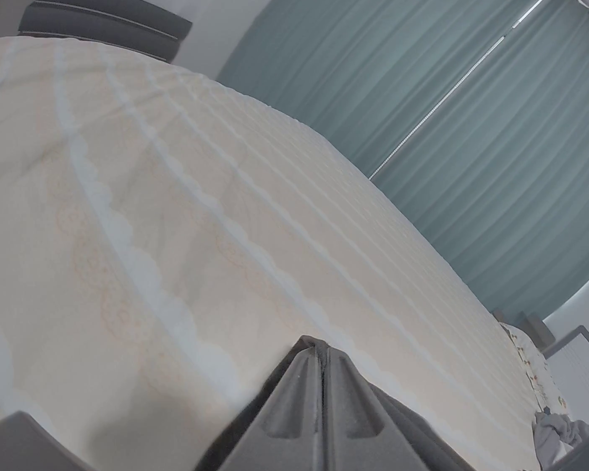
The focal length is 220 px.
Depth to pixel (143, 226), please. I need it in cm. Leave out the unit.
11.4
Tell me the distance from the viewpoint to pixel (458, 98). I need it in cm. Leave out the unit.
96.2
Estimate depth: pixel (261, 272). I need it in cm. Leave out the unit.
14.9
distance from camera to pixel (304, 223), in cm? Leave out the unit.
24.2
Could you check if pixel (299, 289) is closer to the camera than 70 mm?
no
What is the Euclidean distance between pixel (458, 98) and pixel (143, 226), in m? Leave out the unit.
1.593
